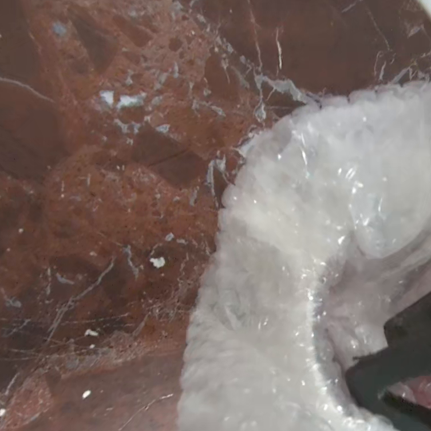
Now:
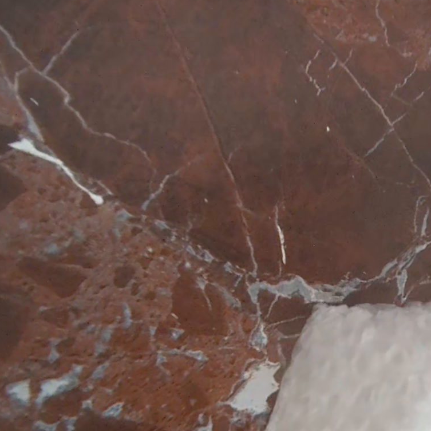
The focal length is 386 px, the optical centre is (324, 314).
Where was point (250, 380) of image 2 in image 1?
[253, 139]
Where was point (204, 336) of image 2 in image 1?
[223, 99]
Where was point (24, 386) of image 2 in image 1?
[110, 94]
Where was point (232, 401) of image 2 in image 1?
[239, 149]
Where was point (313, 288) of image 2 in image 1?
[300, 91]
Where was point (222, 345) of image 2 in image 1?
[235, 109]
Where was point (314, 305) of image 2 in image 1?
[299, 103]
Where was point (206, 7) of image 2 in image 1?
out of view
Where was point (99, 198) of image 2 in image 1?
out of view
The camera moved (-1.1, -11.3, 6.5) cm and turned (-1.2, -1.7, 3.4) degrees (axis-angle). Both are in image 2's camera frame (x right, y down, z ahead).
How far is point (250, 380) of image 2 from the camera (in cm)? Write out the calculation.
In image 1: (253, 139)
Lens distortion: small, but non-square pixels can throw off triangulation
Depth ≈ 14.2 cm
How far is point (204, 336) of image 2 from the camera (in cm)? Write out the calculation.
In image 1: (223, 99)
Lens distortion: small, but non-square pixels can throw off triangulation
Depth ≈ 13.6 cm
